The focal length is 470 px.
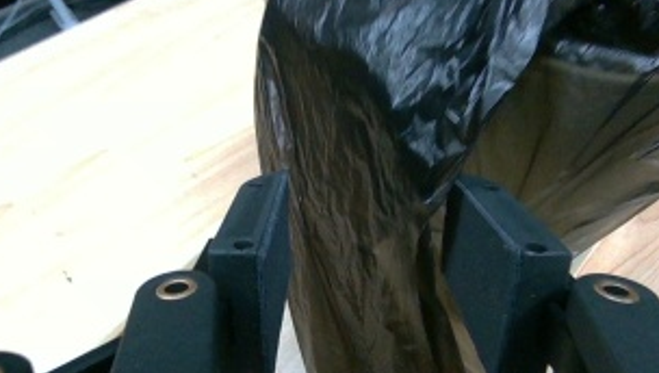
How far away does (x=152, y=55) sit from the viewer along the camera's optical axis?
40.8cm

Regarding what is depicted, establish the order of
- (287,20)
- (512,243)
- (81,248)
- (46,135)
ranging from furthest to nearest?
1. (46,135)
2. (81,248)
3. (287,20)
4. (512,243)

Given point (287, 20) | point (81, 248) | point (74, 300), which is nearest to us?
point (287, 20)

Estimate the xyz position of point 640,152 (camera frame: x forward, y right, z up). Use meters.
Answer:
(0.122, 0.080, 0.009)

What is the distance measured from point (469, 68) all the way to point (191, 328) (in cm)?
6.7

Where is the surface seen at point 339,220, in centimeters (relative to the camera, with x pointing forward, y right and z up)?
(10.7, 0.2, -0.8)

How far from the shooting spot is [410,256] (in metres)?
0.096

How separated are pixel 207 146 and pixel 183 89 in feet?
0.238

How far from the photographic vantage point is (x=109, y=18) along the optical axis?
46.1 centimetres

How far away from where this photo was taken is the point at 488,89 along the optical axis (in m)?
0.089

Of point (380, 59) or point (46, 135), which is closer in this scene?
point (380, 59)

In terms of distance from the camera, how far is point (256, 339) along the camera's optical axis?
77 millimetres

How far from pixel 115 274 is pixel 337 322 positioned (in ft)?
0.617

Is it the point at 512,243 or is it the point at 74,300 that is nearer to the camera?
the point at 512,243

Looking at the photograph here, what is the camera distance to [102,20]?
18.13 inches

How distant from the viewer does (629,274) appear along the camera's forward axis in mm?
231

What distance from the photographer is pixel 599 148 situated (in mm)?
121

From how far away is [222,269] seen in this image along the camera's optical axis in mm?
75

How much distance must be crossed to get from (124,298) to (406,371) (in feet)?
0.651

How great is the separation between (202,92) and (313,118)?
284 mm

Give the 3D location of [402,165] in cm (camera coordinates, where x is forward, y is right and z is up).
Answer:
(9.0, 1.4, 0.4)

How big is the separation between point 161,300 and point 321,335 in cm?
7.0

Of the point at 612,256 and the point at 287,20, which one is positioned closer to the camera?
the point at 287,20
